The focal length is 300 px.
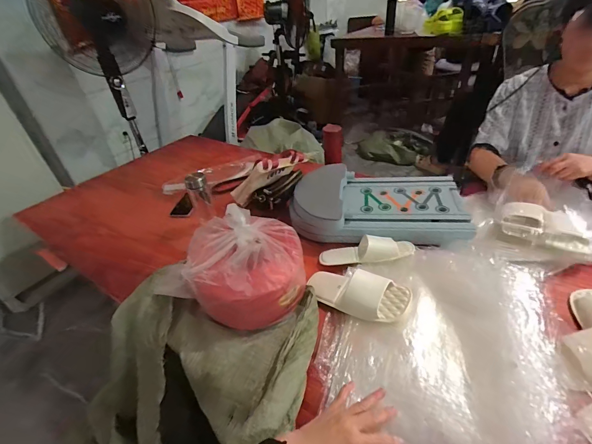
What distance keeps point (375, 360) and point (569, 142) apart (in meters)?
0.91

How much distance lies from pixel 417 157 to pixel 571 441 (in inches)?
72.43

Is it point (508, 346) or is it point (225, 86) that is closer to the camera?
point (508, 346)

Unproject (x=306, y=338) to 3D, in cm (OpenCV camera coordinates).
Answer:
(2.0, 23.4, 61.0)

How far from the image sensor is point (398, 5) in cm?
181.7

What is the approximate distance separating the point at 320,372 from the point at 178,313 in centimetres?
36.4

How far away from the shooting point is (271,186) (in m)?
1.02

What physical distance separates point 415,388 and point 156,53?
2214mm

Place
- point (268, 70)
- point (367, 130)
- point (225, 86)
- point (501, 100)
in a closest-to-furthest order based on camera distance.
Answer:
1. point (501, 100)
2. point (225, 86)
3. point (268, 70)
4. point (367, 130)

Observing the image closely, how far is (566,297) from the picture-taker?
0.67m

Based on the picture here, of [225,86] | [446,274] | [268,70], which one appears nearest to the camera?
[446,274]

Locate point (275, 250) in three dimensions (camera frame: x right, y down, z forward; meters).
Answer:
(-0.047, 0.063, 0.678)

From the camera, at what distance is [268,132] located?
1.69m

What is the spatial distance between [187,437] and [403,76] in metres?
2.75

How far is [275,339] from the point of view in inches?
26.12

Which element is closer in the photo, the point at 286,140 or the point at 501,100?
the point at 501,100

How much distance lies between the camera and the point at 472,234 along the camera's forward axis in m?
0.79

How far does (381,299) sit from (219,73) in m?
1.70

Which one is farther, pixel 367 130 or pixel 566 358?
pixel 367 130

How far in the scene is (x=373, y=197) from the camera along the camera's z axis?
3.106 feet

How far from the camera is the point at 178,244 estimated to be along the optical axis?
99.9 cm

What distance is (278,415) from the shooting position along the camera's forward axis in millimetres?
487

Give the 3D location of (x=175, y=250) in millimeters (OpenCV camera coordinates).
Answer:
(-397, 93, 1002)
